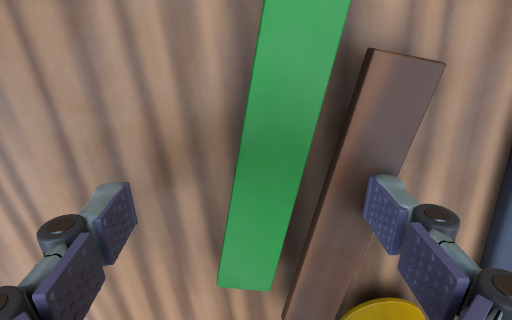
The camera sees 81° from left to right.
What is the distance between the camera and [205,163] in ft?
0.498

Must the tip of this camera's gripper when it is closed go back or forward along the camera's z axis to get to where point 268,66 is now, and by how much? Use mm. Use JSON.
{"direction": "back", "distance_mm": 26}

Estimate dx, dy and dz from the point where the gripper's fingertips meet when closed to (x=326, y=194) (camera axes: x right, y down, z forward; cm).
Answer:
(3.5, -0.2, 0.1)

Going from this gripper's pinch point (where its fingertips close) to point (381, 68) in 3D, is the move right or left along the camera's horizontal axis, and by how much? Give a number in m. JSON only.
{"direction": "right", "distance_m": 0.050}

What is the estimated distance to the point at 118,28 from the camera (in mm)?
123

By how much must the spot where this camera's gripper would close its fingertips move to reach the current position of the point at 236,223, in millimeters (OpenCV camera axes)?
(-7, 13, 5)

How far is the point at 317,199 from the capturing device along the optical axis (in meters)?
0.164

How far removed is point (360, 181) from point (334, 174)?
0.013 m

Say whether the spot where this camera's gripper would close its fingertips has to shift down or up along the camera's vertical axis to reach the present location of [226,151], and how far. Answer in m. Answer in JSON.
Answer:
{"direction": "up", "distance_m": 0.022}

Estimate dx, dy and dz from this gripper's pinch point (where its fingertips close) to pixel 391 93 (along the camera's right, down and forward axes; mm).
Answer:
(56, -44, -20)

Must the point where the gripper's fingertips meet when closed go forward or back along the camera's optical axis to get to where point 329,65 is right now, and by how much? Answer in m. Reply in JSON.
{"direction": "back", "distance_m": 0.025}

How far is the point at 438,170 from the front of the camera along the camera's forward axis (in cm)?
15.9

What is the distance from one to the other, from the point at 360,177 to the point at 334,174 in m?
0.012

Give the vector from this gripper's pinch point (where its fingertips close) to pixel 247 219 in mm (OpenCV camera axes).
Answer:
(-2, 11, 5)

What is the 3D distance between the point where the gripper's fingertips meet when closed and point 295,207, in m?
0.037

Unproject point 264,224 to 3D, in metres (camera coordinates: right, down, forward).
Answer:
(0.004, 0.031, 0.145)

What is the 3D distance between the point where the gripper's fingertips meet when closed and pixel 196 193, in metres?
0.036

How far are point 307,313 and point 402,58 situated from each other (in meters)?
0.144

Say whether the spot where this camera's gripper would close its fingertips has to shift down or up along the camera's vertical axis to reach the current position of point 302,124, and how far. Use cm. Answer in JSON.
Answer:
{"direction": "up", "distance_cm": 3.2}

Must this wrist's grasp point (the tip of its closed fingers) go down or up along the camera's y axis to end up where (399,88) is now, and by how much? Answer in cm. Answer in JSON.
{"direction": "up", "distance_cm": 4.6}
